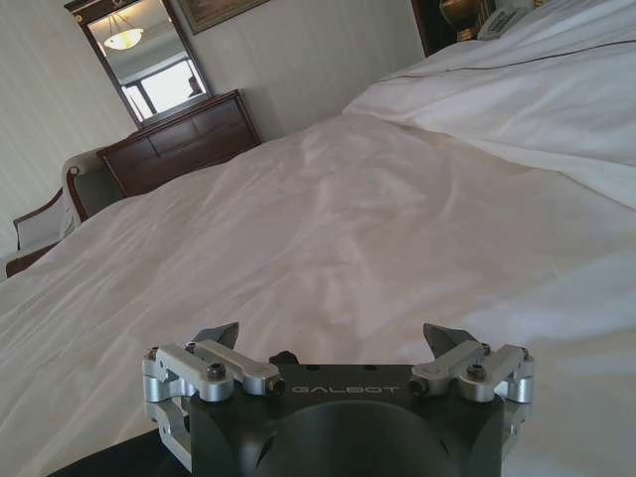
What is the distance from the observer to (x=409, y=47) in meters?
3.236

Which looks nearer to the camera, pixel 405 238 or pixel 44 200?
pixel 405 238

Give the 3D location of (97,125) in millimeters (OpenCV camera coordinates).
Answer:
(-1785, -962, 3195)

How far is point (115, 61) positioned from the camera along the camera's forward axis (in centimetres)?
302.5

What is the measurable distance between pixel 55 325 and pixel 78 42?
3.242m

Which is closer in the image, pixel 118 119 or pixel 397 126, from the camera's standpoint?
pixel 397 126

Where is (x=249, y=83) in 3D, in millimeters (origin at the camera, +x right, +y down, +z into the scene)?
(-528, -1308, 3213)

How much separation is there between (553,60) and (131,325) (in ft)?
2.128

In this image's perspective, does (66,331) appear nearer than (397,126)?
Yes

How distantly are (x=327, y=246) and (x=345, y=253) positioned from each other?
4.6cm

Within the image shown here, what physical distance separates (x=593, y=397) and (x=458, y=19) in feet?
7.647

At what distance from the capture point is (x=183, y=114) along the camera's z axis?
2.820 metres

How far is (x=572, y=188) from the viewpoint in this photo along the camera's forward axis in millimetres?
376

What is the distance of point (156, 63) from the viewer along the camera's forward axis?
10.067 ft

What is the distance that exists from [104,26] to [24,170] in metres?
1.381

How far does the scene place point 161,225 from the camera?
34.50 inches

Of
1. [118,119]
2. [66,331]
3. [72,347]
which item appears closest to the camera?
[72,347]

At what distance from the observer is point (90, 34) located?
292.5 cm

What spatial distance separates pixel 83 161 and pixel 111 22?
1.126 metres

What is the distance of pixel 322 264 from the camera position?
17.57 inches

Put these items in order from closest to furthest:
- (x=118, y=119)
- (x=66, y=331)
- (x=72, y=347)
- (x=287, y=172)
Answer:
(x=72, y=347) → (x=66, y=331) → (x=287, y=172) → (x=118, y=119)

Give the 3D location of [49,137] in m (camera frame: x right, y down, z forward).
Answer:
(-2.186, -0.862, 3.187)

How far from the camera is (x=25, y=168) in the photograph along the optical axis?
325.0cm
